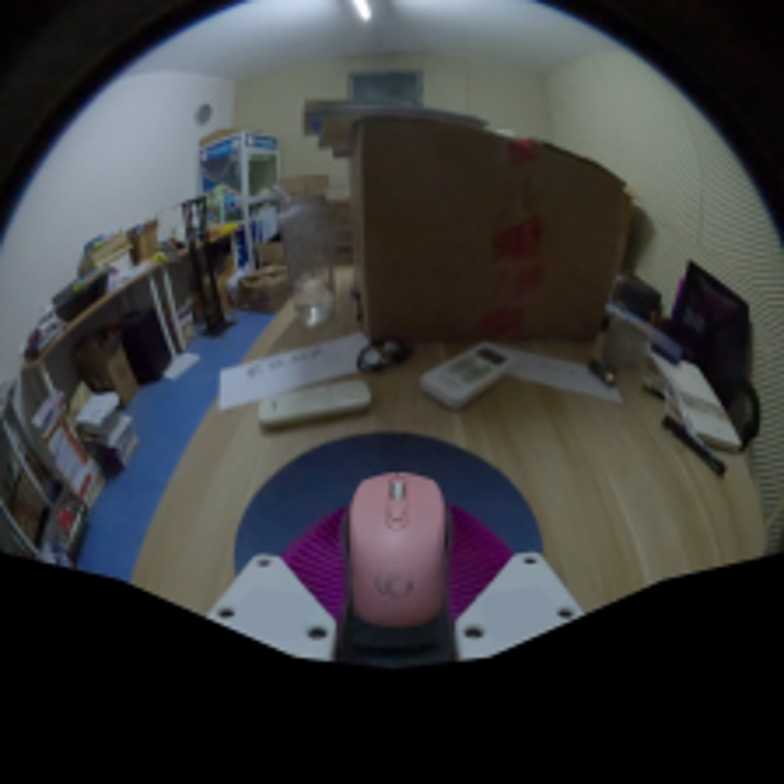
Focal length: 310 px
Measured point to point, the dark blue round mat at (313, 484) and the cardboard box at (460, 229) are 33.0 centimeters apart.
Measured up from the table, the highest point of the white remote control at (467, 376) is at 1.9 centimeters.
